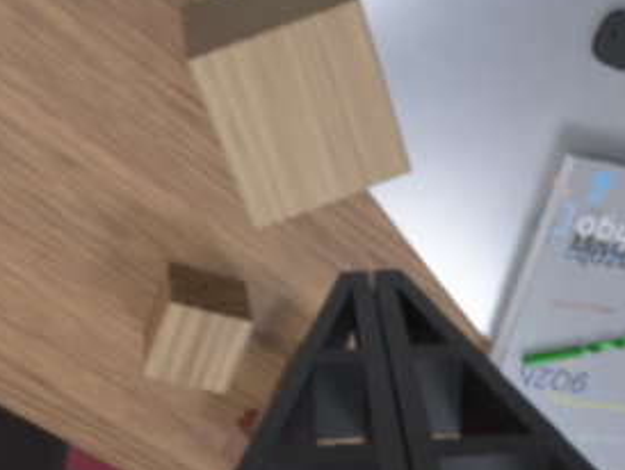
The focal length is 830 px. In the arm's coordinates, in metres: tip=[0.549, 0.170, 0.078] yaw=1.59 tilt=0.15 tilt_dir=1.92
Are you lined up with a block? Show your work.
Block: pixel (293, 92)
Where the gripper would land: (277, 92)
Gap right in the image ≈ 0.005 m
Gap up in the image ≈ 0.000 m
Image right, in the arm's axes = (cos(yaw), sin(yaw)) = (cos(1.59), sin(1.59)) = (-0.019, 1.000)
Image up, in the arm's axes = (-sin(yaw), cos(yaw)) = (-1.000, -0.019)
Move = gap right * image right + gap up * image up = 0.005 * (-0.019, 1.000) + 0.000 * (-1.000, -0.019) = (0.000, 0.005) m
Goal = tip + move = (0.549, 0.170) + (0.000, 0.005) = (0.549, 0.175) m
Distance to move = sqrt(0.000^2 + 0.005^2) = 0.005 m
Lined up (within 0.02 m)? 0.005 < 0.02, so yes
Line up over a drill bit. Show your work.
Drill bit: pixel (582, 350)
Where the gripper would land: (277, 92)
Gap right in the image ≈ 0.144 m
Gap up in the image ≈ -0.156 m
Image right, in the arm's axes = (cos(yaw), sin(yaw)) = (cos(1.59), sin(1.59)) = (-0.019, 1.000)
Image up, in the arm's axes = (-sin(yaw), cos(yaw)) = (-1.000, -0.019)
Move = gap right * image right + gap up * image up = 0.144 * (-0.019, 1.000) + (-0.156) * (-1.000, -0.019) = (0.153, 0.147) m
Goal = tip + move = (0.549, 0.170) + (0.153, 0.147) = (0.702, 0.317) m
Distance to move = sqrt(0.153^2 + 0.147^2) = 0.212 m
Already lined up (within 0.02 m)? 0.212 >= 0.02, so no
